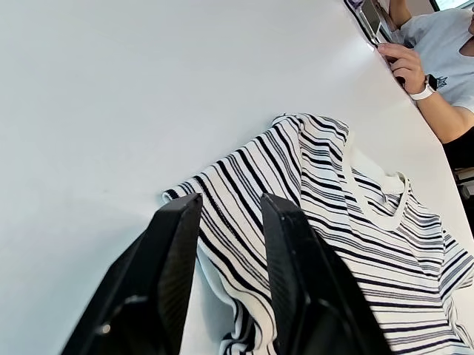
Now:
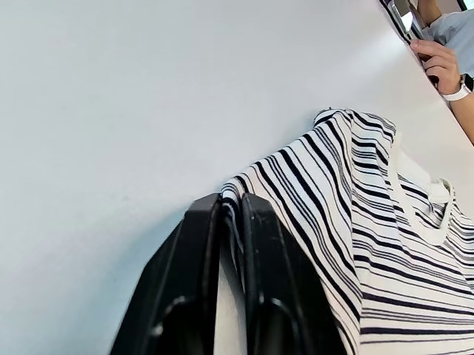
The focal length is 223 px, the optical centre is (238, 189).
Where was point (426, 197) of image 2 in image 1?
[379, 189]
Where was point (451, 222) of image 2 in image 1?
[406, 211]
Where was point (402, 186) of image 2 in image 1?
[356, 178]
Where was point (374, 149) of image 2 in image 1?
[328, 147]
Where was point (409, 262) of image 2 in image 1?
[360, 244]
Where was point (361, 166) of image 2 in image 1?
[316, 163]
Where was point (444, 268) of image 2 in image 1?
[396, 251]
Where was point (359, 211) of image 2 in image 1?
[312, 201]
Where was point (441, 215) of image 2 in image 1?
[397, 204]
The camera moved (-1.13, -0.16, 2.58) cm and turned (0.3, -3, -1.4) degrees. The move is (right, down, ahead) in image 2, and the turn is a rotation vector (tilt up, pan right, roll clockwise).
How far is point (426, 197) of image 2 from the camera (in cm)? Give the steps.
Match in image 1: (379, 189)
Lens distortion: small
Without the rotation = (379, 189) rotated by (-0.3, 3, 1.4) degrees = (396, 194)
Disparity in x = 396 - 426 = -30 px
Pixels from centre = 396 - 238 = 158 px
Depth = (focal length × move right - pixels from centre × move ahead) / disparity = (223 × (-1.13) - 158 × 2.58) / (-30) = (-251.99 - 407.64) / (-30) = -659.63 / (-30) = 22.0 cm
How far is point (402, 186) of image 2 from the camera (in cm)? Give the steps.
Match in image 1: (356, 178)
Lens distortion: small
Without the rotation = (356, 178) rotated by (-0.3, 3, 1.4) degrees = (372, 182)
Disparity in x = 372 - 402 = -30 px
Pixels from centre = 372 - 238 = 134 px
Depth = (focal length × move right - pixels from centre × move ahead) / disparity = (223 × (-1.13) - 134 × 2.58) / (-30) = (-251.99 - 345.72) / (-30) = -597.71 / (-30) = 19.9 cm
